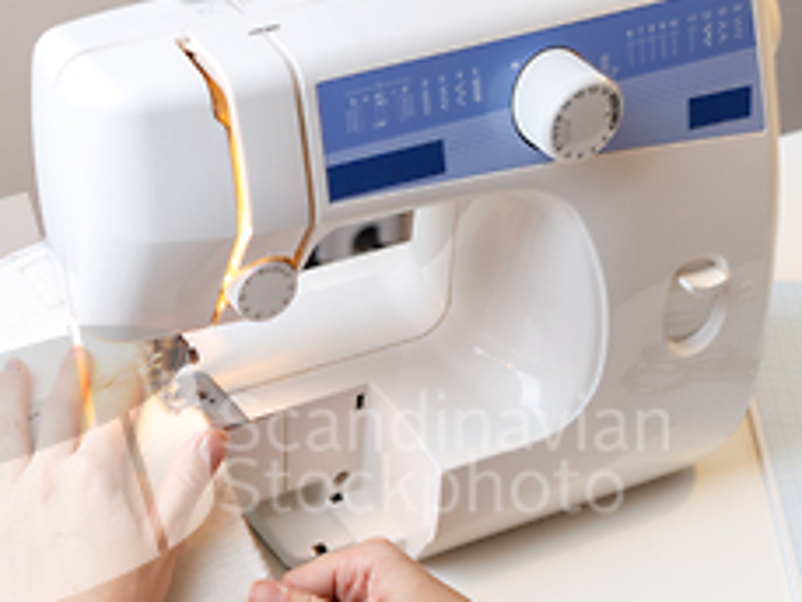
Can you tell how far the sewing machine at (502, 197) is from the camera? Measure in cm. I'd say 93.1 centimetres.
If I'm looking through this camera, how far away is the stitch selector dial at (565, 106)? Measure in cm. Roughly 82.9 centimetres.
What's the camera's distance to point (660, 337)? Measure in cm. 93.5 centimetres from the camera.
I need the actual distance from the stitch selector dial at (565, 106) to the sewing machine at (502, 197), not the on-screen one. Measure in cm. Roughly 10.7 centimetres.
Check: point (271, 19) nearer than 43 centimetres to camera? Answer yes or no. No.
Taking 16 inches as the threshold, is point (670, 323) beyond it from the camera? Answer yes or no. Yes.
